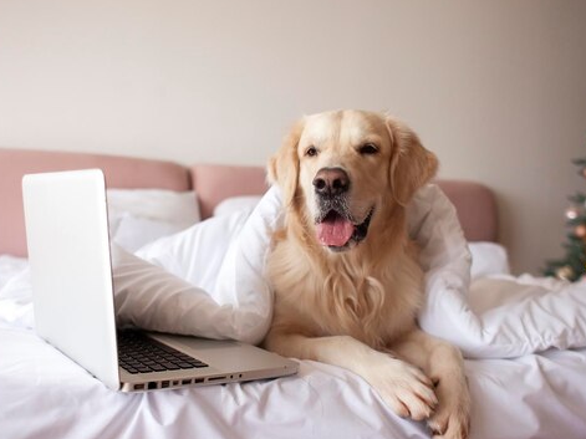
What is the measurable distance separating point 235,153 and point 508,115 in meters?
1.77

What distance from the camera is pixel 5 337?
1.26 meters

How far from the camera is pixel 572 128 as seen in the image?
12.6 feet

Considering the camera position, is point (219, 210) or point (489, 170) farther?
point (489, 170)

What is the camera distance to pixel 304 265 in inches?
61.3

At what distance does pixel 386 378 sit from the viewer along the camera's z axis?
112 cm

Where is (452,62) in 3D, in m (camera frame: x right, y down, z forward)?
(0.96, -0.94, 3.51)

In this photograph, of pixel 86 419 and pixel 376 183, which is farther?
pixel 376 183

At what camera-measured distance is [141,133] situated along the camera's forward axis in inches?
118

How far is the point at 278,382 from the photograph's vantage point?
1078 millimetres

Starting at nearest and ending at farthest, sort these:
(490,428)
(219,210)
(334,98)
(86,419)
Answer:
(86,419)
(490,428)
(219,210)
(334,98)

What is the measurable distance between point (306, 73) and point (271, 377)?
242 centimetres

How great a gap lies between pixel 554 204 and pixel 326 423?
10.8 ft

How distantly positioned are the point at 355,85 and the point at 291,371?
97.8 inches

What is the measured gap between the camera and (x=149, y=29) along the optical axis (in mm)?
2969

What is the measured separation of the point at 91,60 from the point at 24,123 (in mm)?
441

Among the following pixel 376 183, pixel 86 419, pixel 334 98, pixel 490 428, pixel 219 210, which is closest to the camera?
pixel 86 419

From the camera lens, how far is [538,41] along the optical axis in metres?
3.70

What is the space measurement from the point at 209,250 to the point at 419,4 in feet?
7.42

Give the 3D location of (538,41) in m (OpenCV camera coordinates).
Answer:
(1.57, -1.14, 3.70)

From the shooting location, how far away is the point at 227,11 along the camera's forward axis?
3079 mm

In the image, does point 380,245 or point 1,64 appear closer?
point 380,245

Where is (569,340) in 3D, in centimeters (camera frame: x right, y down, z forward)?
(63, 28, 132)
